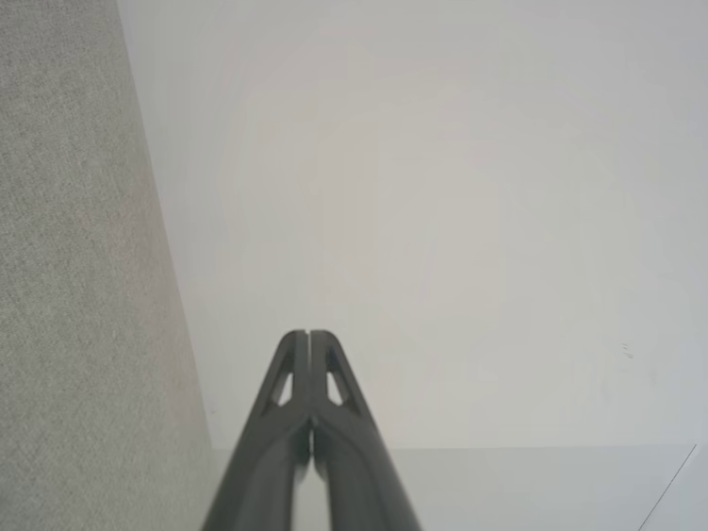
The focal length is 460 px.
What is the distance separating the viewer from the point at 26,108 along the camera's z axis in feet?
0.640

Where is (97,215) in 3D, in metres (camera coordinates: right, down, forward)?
(-0.150, -0.030, 0.258)

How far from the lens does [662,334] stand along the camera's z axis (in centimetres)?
60.7

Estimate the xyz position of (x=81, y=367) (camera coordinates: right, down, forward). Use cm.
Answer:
(-14.5, 5.4, 23.4)

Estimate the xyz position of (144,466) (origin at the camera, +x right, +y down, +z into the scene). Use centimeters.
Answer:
(-14.9, 14.3, 31.6)

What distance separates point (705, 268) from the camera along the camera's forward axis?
1.819 feet

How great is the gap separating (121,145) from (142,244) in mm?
71

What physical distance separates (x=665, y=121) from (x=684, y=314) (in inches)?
10.03

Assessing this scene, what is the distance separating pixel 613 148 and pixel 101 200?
0.480 meters

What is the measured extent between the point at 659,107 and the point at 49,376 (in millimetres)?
546

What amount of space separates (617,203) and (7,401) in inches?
22.21

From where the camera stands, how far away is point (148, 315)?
33.1cm

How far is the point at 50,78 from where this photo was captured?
21.5cm

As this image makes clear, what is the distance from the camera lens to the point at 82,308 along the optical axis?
0.236 metres

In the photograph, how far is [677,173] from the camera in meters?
0.497

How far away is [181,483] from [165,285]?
18.5 cm

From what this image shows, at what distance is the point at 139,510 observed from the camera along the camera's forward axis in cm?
30.7

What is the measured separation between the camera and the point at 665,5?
16.37 inches
